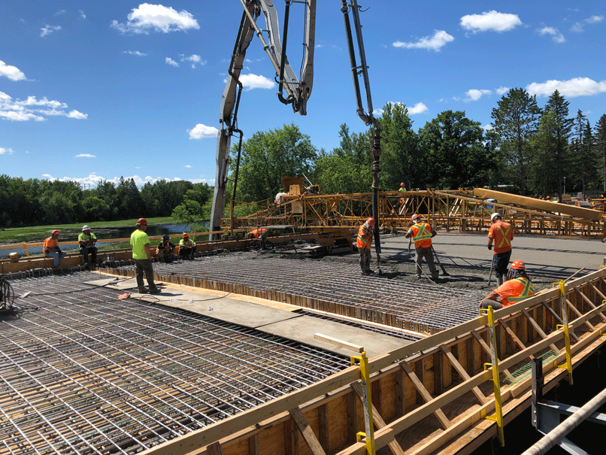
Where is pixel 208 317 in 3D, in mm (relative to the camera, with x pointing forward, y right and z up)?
(7355, -1721, -1645)

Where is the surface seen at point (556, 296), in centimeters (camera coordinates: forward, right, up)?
(666, 418, -114)

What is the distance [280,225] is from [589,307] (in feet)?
40.5

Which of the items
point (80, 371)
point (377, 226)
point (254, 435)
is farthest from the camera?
point (377, 226)

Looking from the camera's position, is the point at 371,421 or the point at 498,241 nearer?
the point at 371,421

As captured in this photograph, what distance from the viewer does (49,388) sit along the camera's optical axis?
4652 mm

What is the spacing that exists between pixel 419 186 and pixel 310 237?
35889 mm

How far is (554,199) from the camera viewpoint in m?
58.2

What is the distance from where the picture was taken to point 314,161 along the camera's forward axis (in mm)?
60719

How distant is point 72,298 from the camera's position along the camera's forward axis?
31.6 ft

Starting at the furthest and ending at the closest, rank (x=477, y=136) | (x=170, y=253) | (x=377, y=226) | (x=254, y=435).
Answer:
1. (x=477, y=136)
2. (x=170, y=253)
3. (x=377, y=226)
4. (x=254, y=435)

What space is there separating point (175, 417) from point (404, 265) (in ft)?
35.2

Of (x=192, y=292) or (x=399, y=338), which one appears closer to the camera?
(x=399, y=338)

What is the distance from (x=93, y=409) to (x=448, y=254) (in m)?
13.8

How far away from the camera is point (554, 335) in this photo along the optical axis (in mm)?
5977

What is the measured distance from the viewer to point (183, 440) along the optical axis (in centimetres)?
236

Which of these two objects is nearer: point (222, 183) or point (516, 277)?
point (516, 277)

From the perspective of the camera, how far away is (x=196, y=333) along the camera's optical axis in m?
6.44

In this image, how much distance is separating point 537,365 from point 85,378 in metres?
5.48

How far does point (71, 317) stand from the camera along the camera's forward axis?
7750mm

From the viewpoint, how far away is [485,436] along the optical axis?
4172mm

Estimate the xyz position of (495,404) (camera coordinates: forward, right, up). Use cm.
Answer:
(441, 211, -194)

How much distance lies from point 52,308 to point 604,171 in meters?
84.0
